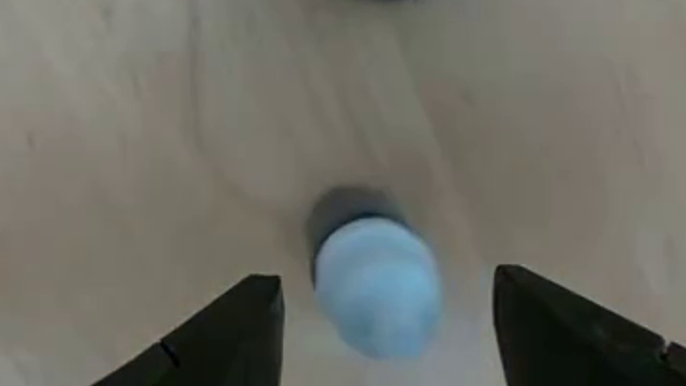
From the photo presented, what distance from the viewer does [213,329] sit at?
77mm

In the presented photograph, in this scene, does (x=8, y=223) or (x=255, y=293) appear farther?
(x=8, y=223)

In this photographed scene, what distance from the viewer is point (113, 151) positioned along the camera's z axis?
118 mm

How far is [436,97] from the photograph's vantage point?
0.405 ft

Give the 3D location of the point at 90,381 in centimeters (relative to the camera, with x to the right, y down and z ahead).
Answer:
(-5.3, 3.9, 12.7)

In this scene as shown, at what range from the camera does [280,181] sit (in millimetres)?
123

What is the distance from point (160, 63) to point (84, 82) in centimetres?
1.5

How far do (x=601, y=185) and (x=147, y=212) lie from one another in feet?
0.308

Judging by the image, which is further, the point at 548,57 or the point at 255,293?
the point at 548,57

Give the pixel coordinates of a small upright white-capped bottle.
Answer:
(375, 280)

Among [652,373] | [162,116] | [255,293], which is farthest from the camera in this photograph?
[162,116]

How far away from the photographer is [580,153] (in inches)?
5.09

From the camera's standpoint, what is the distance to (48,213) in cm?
11.9

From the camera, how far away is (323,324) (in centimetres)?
13.1

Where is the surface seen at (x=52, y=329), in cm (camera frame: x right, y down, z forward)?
(-5.9, 2.8, 12.4)

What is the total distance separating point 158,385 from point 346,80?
2.92 inches

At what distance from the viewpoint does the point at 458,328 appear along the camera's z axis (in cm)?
13.4
